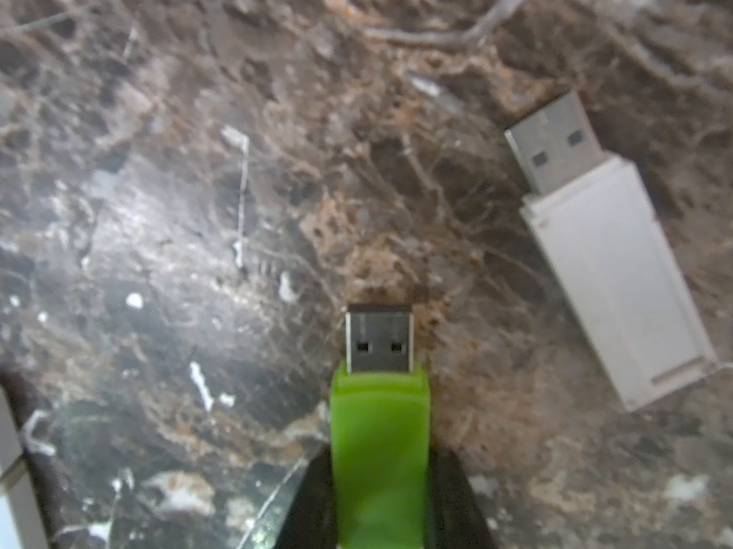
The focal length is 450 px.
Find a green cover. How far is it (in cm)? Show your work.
Pixel: (378, 401)
Edges: (332, 465), (426, 468)
Size in the image = sqrt((426 - 332)^2 + (468 - 465)^2) = 94 px
Real size: about 1.8 cm
Depth = focal length * real size / size in the image = 450 * 1.8 / 94 = 8.6 cm
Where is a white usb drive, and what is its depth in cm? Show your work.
Pixel: (589, 211)
Edges: (538, 110), (678, 388)
Size in the image = sqrt((678 - 538)^2 + (388 - 110)^2) = 311 px
Real size: about 5.3 cm
Depth = focal length * real size / size in the image = 450 * 5.3 / 311 = 7.7 cm
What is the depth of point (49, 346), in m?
0.090
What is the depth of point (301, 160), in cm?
7.9
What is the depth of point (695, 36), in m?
0.072
